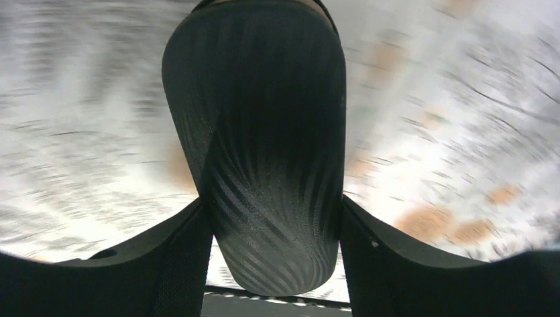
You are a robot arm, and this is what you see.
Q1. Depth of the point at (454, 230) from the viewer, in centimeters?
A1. The point at (454, 230) sits about 20 cm away.

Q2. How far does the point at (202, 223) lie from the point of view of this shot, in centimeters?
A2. Maybe 12 cm.

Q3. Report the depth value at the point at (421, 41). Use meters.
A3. About 0.12 m from the camera.

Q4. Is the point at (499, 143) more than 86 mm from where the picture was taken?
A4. yep

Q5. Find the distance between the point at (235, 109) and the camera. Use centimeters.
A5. Close to 11 cm.

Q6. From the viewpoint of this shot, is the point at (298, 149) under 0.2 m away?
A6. yep

